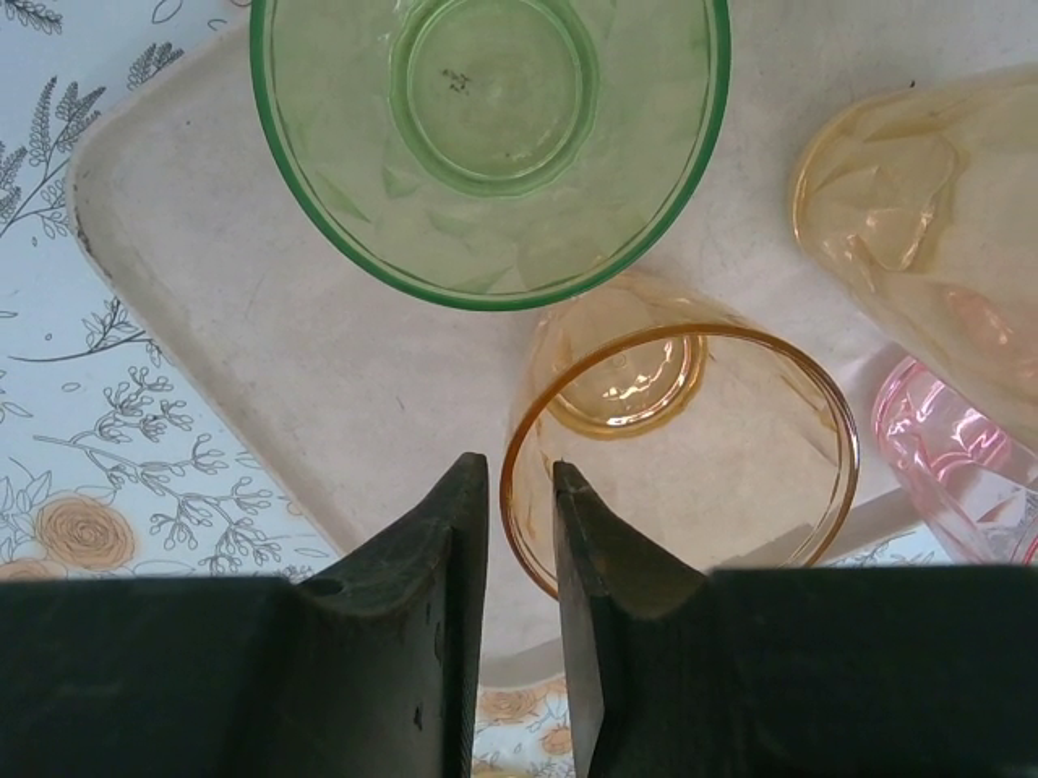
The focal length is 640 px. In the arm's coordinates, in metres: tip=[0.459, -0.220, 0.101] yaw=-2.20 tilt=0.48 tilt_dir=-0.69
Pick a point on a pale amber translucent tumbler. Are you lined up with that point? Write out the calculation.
Pale amber translucent tumbler: pixel (711, 433)
Spot straight below the gripper: (512, 352)
Offset right in the image ≈ 0.076 m
Offset up in the image ≈ -0.035 m
Image right, in the arm's axes = (cos(yaw), sin(yaw)) = (cos(-2.20), sin(-2.20)) = (-0.589, -0.808)
Image up, in the arm's axes = (-sin(yaw), cos(yaw)) = (0.808, -0.589)
Move = offset right * image right + offset up * image up = 0.076 * (-0.589, -0.808) + (-0.035) * (0.808, -0.589) = (-0.073, -0.041) m
Target = tip + move = (0.459, -0.220) + (-0.073, -0.041) = (0.386, -0.261) m
Distance to move = sqrt((-0.073)^2 + (-0.041)^2) = 0.084 m
Lined up (within 0.02 m)? 0.084 >= 0.02, so no
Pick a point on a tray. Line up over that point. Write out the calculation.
Tray: pixel (354, 384)
Spot straight below the gripper: (512, 352)
Offset right in the image ≈ -0.058 m
Offset up in the image ≈ -0.012 m
Image right, in the arm's axes = (cos(yaw), sin(yaw)) = (cos(-2.20), sin(-2.20)) = (-0.589, -0.808)
Image up, in the arm's axes = (-sin(yaw), cos(yaw)) = (0.808, -0.589)
Move = offset right * image right + offset up * image up = -0.058 * (-0.589, -0.808) + (-0.012) * (0.808, -0.589) = (0.024, 0.054) m
Target = tip + move = (0.459, -0.220) + (0.024, 0.054) = (0.483, -0.166) m
Distance to move = sqrt(0.024^2 + 0.054^2) = 0.059 m
Already lined up (within 0.02 m)? 0.059 >= 0.02, so no
